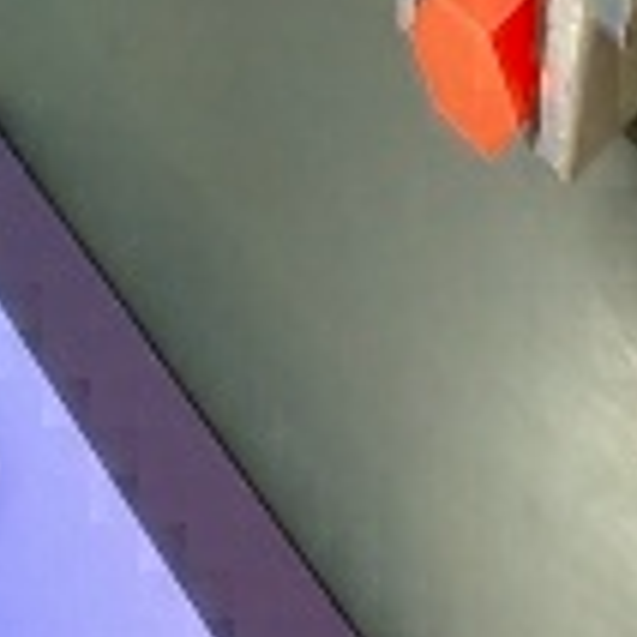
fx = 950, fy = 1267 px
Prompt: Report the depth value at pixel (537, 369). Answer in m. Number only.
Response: 0.232

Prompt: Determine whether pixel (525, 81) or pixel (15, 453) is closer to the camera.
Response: pixel (525, 81)

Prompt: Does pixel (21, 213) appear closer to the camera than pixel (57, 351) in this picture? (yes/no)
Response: No

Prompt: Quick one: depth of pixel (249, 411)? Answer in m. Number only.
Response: 0.277

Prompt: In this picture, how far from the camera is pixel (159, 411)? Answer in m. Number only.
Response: 0.267

